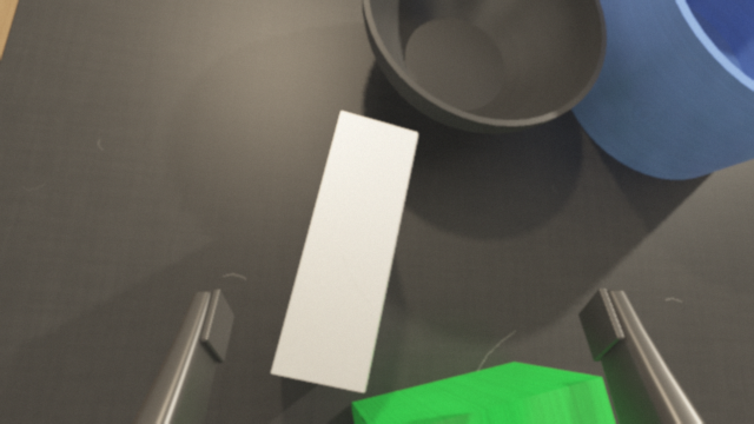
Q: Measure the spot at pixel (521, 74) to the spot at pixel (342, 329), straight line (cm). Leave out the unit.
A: 17.6
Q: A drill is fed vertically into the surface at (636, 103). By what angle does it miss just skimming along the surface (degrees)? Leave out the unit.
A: 1
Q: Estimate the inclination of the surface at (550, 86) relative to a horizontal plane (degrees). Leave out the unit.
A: 56
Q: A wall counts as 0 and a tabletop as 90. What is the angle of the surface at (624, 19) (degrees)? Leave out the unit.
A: 1
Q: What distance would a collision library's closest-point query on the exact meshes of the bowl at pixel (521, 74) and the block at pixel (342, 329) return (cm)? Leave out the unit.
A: 2.7
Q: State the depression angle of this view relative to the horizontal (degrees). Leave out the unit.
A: 72
